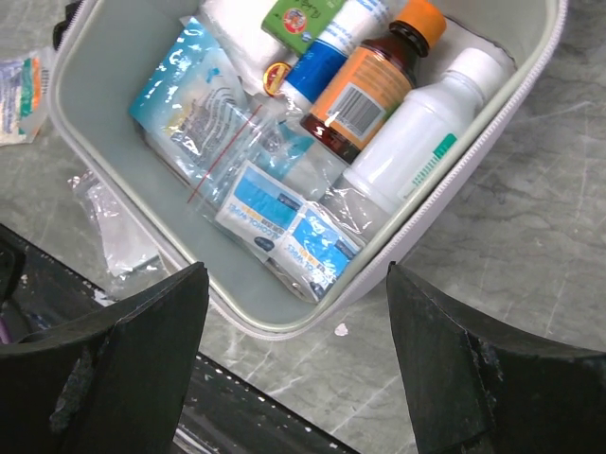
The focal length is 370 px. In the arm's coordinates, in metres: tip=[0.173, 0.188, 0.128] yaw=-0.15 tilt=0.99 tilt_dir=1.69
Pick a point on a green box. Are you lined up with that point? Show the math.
Green box: at (295, 23)
Spot straight below the gripper: (357, 262)
Gap right in the picture ≈ -0.037 m
Gap up in the picture ≈ 0.155 m
Picture right, in the arm's axes = (cos(yaw), sin(yaw)) = (cos(-0.15), sin(-0.15)) = (0.989, -0.149)
Picture up, in the arm's axes = (-sin(yaw), cos(yaw)) = (0.149, 0.989)
Move = gap right × picture right + gap up × picture up = -0.037 × (0.989, -0.149) + 0.155 × (0.149, 0.989) = (-0.013, 0.159) m
New position = tip + move = (0.173, 0.188) + (-0.013, 0.159) = (0.160, 0.347) m
Length of the move = √((-0.013)² + 0.159²) = 0.160 m
Lined up (within 0.02 m)? 0.160 ≥ 0.02, so no
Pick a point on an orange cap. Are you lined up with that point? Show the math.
Orange cap: at (421, 23)
Spot straight below the gripper: (357, 262)
Gap right in the picture ≈ 0.043 m
Gap up in the picture ≈ 0.138 m
Picture right, in the arm's axes = (cos(yaw), sin(yaw)) = (cos(-0.15), sin(-0.15)) = (0.989, -0.149)
Picture up, in the arm's axes = (-sin(yaw), cos(yaw)) = (0.149, 0.989)
Move = gap right × picture right + gap up × picture up = 0.043 × (0.989, -0.149) + 0.138 × (0.149, 0.989) = (0.063, 0.130) m
New position = tip + move = (0.173, 0.188) + (0.063, 0.130) = (0.236, 0.318) m
Length of the move = √(0.063² + 0.130²) = 0.144 m
Lined up (within 0.02 m)? 0.144 ≥ 0.02, so no
